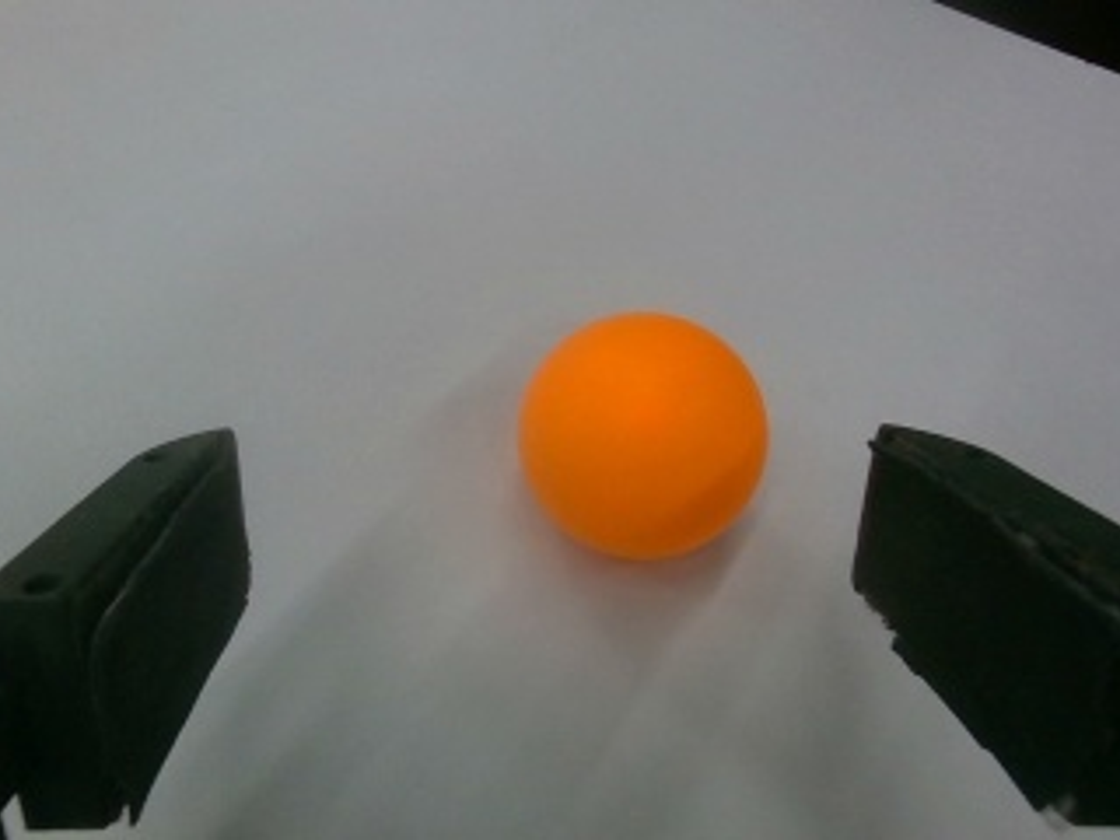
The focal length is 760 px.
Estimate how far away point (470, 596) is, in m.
0.126
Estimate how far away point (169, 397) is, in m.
0.143
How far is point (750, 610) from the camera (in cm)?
13.0
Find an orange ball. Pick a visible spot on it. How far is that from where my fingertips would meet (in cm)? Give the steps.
Where the fingertips would meet: at (541, 470), depth ≈ 11.4 cm
Orange ball: at (642, 404), depth ≈ 10.8 cm
Forward = object depth - fingertip depth = 10.8 - 11.4 = -0.6 cm
Right of the fingertips ≈ 1.4 cm
Down from the fingertips ≈ -1.0 cm
Total distance = sqrt(forward^2 + right^2 + down^2) = sqrt((-0.6)^2 + 1.4^2 + (-1.0)^2) = 1.8 cm
